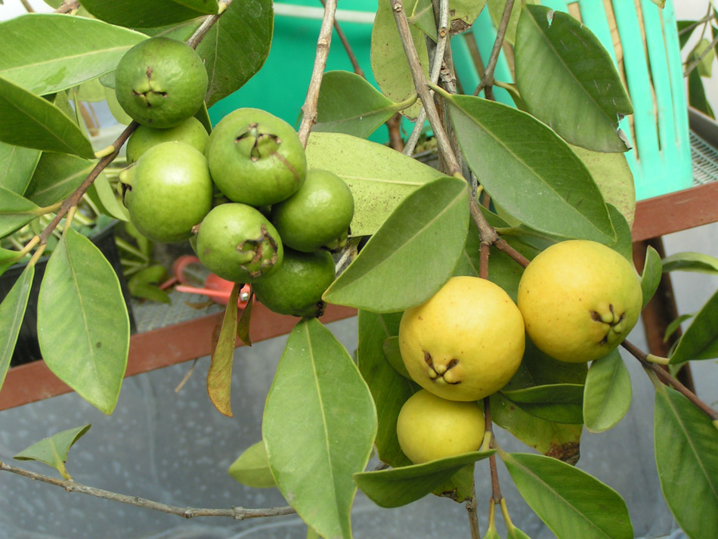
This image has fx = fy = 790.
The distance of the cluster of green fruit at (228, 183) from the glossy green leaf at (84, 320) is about 65 mm.
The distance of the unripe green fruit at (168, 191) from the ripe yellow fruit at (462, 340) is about 98 mm.
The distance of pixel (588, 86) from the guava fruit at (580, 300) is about 108 mm.
